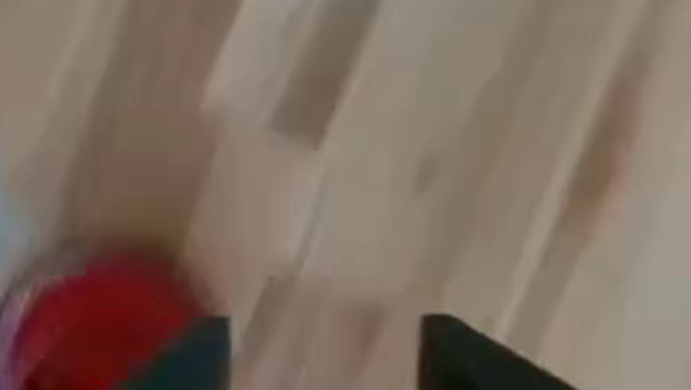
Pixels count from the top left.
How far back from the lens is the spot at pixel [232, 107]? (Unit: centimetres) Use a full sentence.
The distance between the lens and the spot at pixel [232, 107] is 28.4cm.
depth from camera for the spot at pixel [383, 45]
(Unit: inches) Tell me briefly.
The spot at pixel [383, 45] is at a depth of 11.7in.
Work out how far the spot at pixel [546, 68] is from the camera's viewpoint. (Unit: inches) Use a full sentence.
Seen from the camera, the spot at pixel [546, 68] lies at a depth of 12.3in.
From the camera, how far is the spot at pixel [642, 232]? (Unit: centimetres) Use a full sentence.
From the lens, the spot at pixel [642, 232] is about 32.0cm away.
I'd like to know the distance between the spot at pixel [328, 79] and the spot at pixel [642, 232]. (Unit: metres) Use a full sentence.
A string stretched from the spot at pixel [328, 79] to the spot at pixel [642, 232] would measure 0.129m.
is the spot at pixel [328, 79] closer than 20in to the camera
yes
